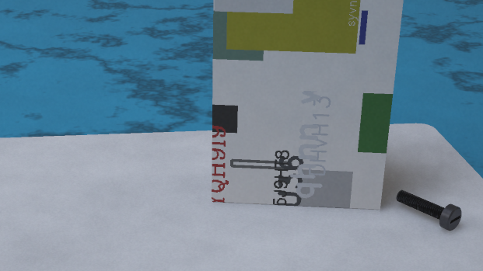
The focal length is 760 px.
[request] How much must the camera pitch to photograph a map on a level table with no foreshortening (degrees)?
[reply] 66 degrees.
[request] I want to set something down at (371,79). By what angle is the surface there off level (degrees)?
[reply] 90 degrees.
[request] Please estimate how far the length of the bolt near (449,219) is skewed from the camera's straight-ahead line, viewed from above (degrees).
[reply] 44 degrees.
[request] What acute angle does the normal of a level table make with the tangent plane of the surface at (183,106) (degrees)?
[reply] 90 degrees.
